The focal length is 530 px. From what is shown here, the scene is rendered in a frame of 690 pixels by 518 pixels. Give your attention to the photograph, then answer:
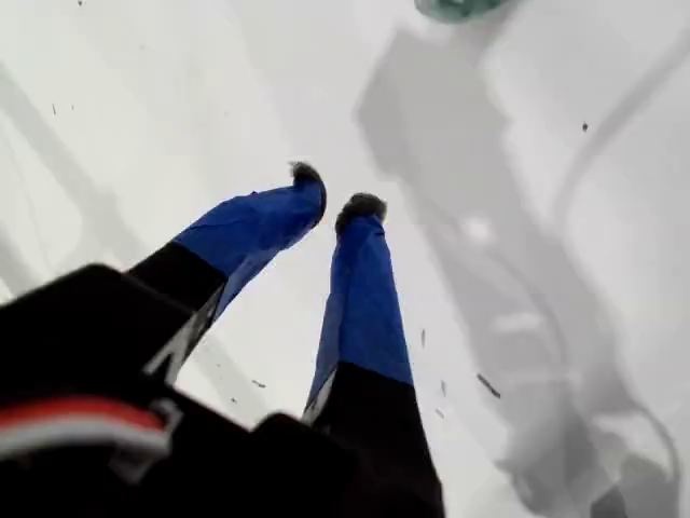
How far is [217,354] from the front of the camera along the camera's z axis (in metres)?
0.393

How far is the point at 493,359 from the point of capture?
0.281 metres

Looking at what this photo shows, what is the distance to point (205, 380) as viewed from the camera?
1.333 feet
